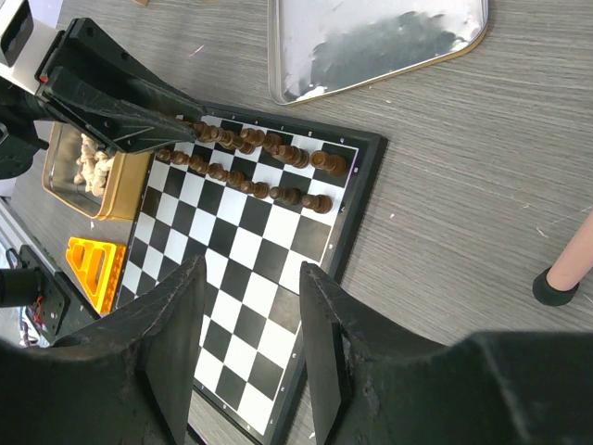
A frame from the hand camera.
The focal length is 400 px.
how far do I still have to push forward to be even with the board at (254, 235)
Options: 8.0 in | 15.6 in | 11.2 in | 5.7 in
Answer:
5.7 in
